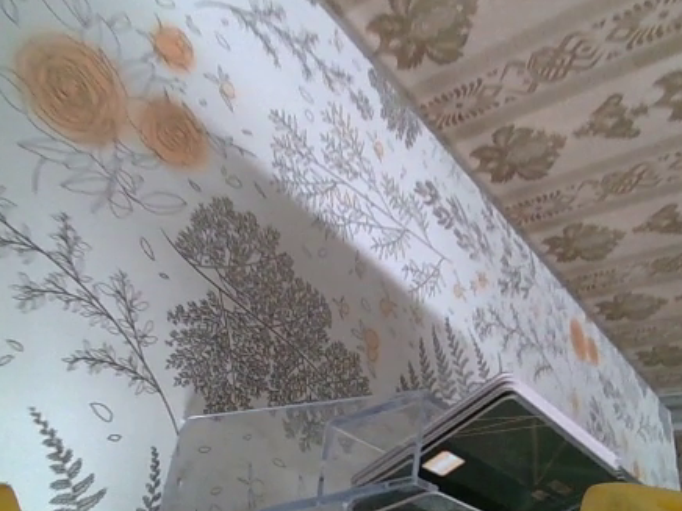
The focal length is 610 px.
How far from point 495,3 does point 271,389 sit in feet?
0.911

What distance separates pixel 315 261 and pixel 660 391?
743 millimetres

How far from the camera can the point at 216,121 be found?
0.260 metres

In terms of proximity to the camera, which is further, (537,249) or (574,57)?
(537,249)

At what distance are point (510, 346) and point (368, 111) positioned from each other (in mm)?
205

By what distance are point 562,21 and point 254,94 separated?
216 millimetres

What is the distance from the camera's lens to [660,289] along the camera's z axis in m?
0.631

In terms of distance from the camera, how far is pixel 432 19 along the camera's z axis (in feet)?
1.304

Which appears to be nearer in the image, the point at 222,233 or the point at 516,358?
the point at 222,233

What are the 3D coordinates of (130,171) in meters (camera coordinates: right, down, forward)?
(-0.076, -0.030, 0.218)

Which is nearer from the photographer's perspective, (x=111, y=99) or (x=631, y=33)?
(x=111, y=99)

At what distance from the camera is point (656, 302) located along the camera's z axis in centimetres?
65.3

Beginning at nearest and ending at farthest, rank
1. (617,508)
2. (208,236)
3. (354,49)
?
1. (617,508)
2. (208,236)
3. (354,49)

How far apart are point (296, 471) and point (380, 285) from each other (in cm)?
11.9

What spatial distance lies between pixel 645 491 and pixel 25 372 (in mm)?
159

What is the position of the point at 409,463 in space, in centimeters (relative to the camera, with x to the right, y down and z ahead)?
(1.8, 5.4, 15.7)

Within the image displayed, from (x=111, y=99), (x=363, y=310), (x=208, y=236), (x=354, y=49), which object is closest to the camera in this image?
(x=111, y=99)

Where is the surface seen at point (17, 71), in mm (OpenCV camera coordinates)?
(-104, -59, 192)

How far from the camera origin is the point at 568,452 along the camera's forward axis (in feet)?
0.593

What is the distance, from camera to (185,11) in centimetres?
26.2

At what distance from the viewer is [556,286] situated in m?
0.561

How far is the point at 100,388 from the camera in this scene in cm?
18.8

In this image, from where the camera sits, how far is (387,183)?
14.27 inches
